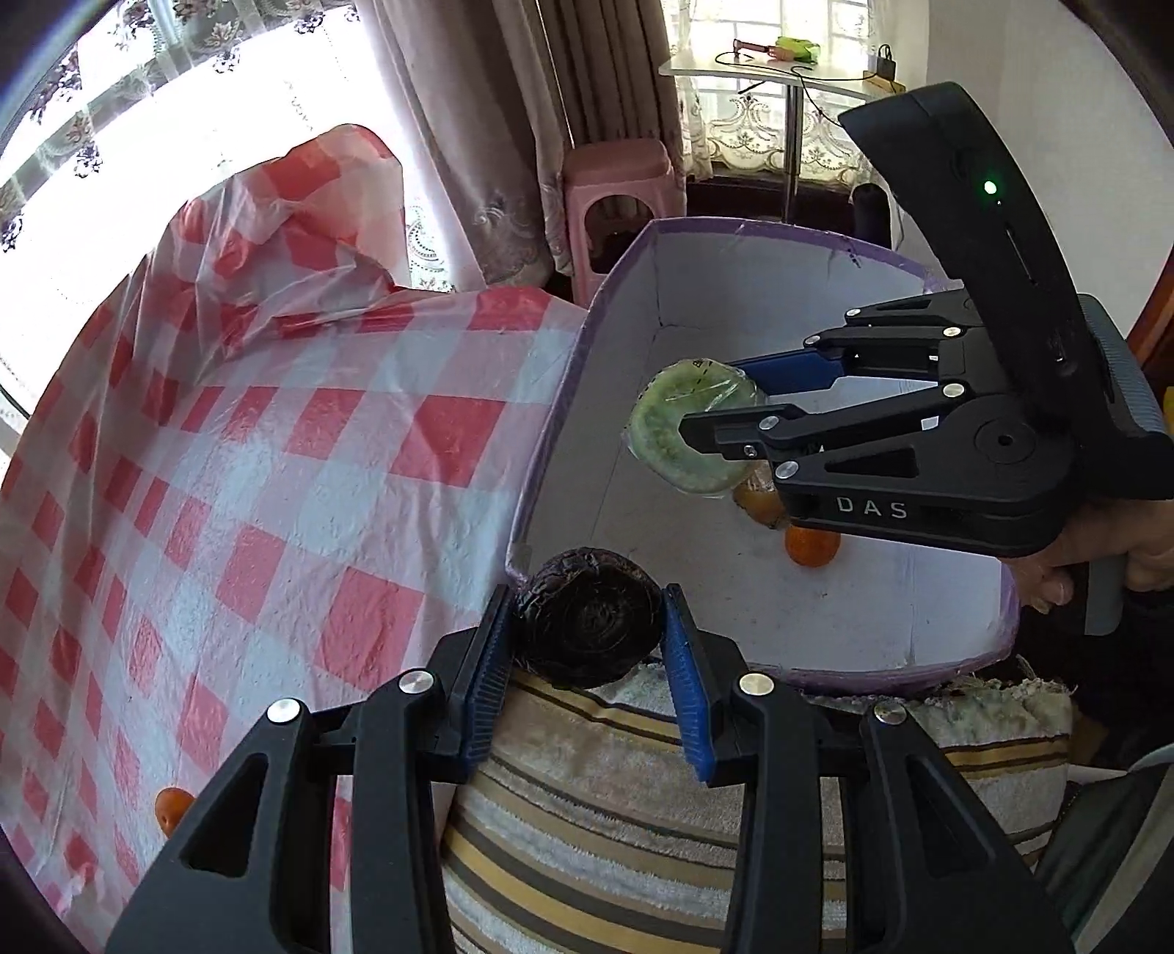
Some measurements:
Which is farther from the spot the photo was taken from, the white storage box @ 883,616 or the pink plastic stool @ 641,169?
the pink plastic stool

